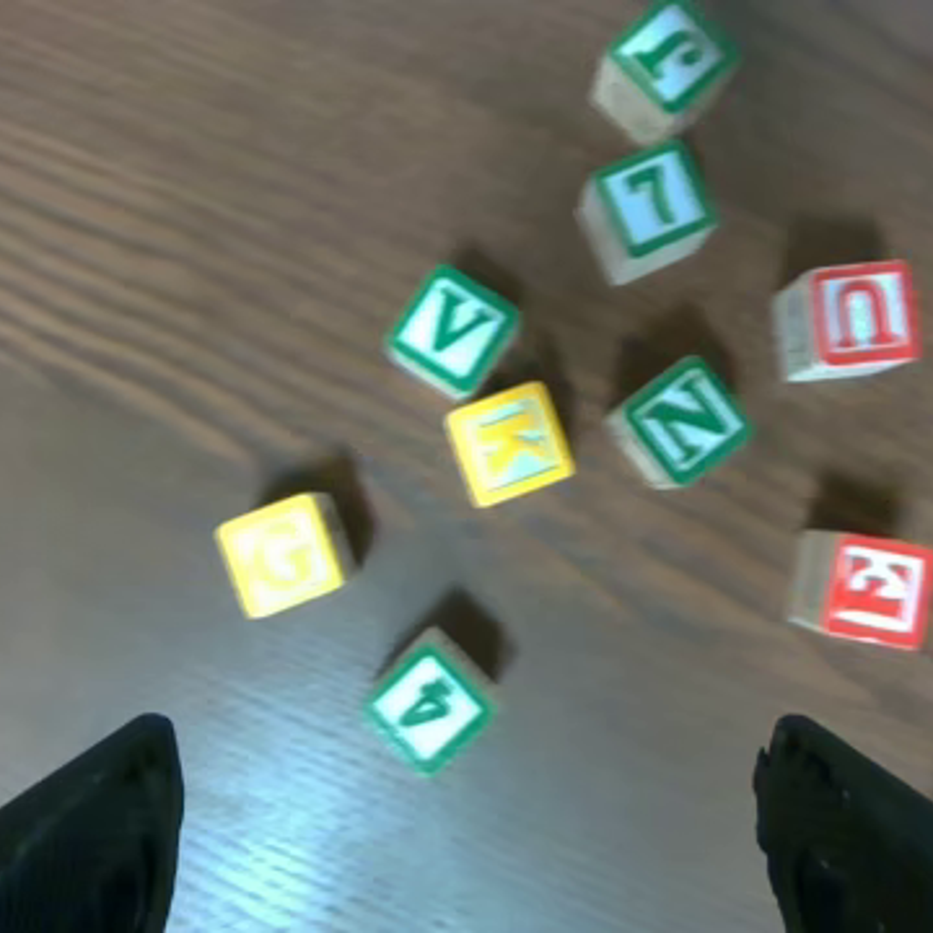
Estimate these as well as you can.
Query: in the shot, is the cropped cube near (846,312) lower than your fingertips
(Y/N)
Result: N
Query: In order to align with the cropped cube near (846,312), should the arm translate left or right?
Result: Right
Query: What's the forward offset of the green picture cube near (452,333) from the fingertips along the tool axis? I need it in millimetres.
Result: Approx. 173 millimetres
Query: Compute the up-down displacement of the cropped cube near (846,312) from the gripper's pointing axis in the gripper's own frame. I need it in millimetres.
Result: Up: 4 millimetres
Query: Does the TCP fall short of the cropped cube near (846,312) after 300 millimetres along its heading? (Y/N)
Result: N
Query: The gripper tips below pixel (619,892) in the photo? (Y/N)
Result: N
